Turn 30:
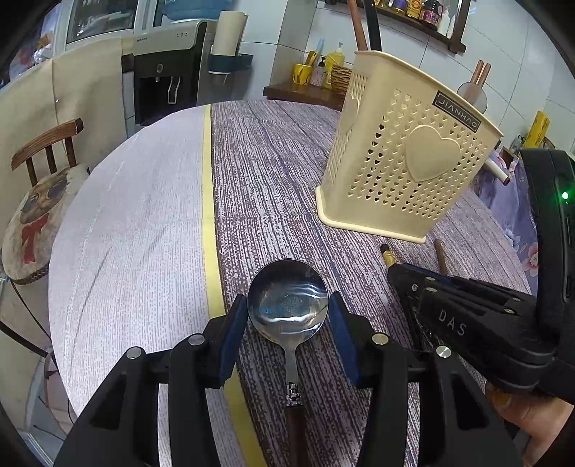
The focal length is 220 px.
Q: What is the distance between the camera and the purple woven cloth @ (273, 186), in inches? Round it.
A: 9 inches
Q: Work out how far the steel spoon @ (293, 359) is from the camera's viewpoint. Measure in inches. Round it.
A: 4 inches
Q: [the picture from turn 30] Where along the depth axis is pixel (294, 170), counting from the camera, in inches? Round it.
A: 10 inches
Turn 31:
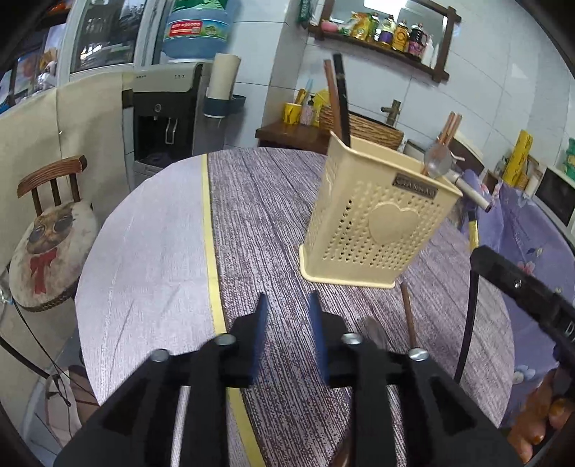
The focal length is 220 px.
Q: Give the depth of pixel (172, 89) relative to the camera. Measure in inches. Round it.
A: 21 inches
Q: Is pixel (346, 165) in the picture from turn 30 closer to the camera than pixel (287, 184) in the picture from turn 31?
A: yes
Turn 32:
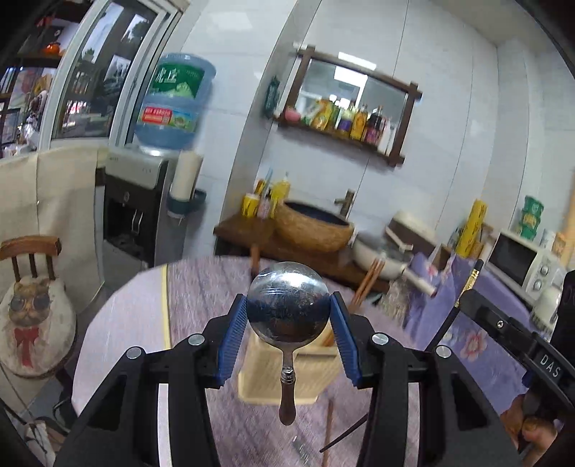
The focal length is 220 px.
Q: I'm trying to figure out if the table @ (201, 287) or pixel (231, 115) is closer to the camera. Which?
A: the table @ (201, 287)
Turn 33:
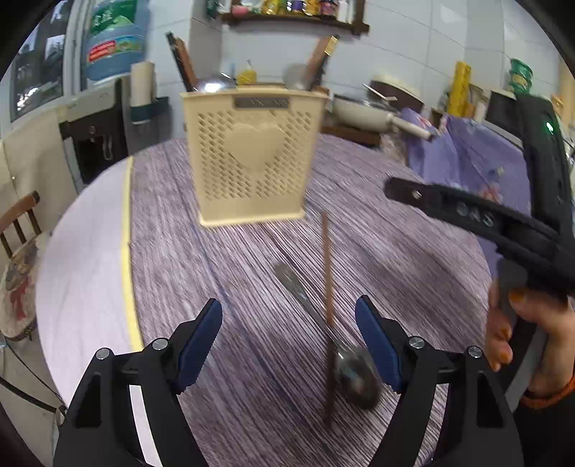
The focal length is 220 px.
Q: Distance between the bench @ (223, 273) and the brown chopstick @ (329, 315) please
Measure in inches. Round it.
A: 4 inches
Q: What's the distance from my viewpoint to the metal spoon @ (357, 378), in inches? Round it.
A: 5 inches
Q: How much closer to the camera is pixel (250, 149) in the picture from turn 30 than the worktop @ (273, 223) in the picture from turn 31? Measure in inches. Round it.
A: 2 inches
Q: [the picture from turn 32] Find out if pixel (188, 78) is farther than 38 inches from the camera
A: no
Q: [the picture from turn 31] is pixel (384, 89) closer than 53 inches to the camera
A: yes
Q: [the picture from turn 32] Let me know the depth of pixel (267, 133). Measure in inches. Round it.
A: 45 inches
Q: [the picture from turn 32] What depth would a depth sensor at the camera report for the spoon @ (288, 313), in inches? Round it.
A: 4 inches
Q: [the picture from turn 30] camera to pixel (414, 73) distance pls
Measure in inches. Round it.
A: 4 inches
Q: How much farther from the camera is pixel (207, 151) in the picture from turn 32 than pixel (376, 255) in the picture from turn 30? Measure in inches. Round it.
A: 26 inches
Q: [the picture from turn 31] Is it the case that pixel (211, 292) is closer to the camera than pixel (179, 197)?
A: yes
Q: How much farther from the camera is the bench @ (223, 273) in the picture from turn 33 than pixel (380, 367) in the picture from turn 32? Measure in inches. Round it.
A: 6 inches
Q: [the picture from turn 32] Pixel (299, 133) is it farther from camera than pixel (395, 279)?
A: yes
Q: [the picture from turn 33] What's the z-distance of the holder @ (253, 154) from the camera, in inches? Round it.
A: 8 inches
